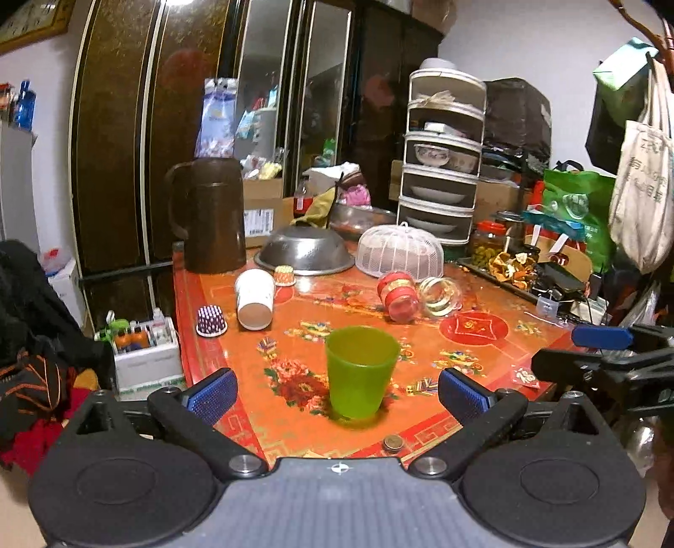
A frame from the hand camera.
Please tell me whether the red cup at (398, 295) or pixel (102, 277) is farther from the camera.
pixel (102, 277)
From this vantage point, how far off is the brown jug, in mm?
about 625 millimetres
